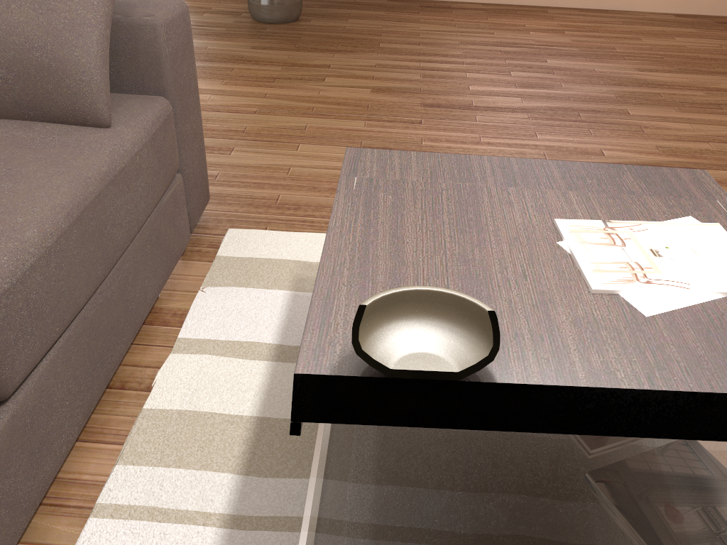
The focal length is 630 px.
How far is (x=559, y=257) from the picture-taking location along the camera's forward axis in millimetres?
1140

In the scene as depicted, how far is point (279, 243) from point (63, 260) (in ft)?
3.24

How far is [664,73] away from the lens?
13.5 feet

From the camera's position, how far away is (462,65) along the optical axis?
4099 mm

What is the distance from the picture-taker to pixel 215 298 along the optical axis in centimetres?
193

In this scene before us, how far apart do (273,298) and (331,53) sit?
2.76 m

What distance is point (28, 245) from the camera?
1154 millimetres

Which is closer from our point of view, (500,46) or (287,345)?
(287,345)

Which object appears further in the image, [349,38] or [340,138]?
[349,38]

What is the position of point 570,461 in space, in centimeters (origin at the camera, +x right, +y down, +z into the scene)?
(37, 34, 112)

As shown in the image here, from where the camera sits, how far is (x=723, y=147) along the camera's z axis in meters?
3.10

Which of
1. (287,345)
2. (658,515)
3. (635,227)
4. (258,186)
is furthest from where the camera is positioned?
(258,186)

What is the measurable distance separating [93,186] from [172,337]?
0.54m

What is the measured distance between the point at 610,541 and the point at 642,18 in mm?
5641

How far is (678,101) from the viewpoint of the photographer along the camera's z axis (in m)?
3.66

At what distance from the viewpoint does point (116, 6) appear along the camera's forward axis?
1.79 metres

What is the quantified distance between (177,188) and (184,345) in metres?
0.50

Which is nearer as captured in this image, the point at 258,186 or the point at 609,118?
the point at 258,186

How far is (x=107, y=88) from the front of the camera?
156 cm

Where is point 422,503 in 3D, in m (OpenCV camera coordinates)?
(0.10, 0.38, 1.04)

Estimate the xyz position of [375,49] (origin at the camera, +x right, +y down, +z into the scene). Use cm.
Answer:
(8, -154, 435)

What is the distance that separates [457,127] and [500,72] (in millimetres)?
1050

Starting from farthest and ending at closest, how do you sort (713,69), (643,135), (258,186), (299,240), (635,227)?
(713,69) > (643,135) > (258,186) > (299,240) > (635,227)
